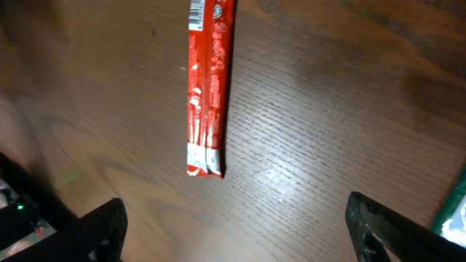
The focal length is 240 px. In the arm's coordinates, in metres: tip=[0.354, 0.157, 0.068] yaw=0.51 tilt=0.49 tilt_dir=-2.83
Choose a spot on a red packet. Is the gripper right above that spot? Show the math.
Red packet: at (211, 12)
Going straight down, the gripper lands at: (285, 146)
Offset right in the picture ≈ -0.053 m
Offset up in the picture ≈ 0.086 m
Picture right, in the arm's axes = (cos(yaw), sin(yaw)) = (cos(0.51), sin(0.51)) = (0.873, 0.488)
Picture up, in the arm's axes = (-sin(yaw), cos(yaw)) = (-0.488, 0.873)
Move = offset right × picture right + offset up × picture up = -0.053 × (0.873, 0.488) + 0.086 × (-0.488, 0.873) = (-0.088, 0.049) m
New position = tip + move = (0.354, 0.157) + (-0.088, 0.049) = (0.266, 0.206) m
Distance to move = √((-0.088)² + 0.049²) = 0.101 m
Lined up (within 0.02 m)? 0.101 ≥ 0.02, so no
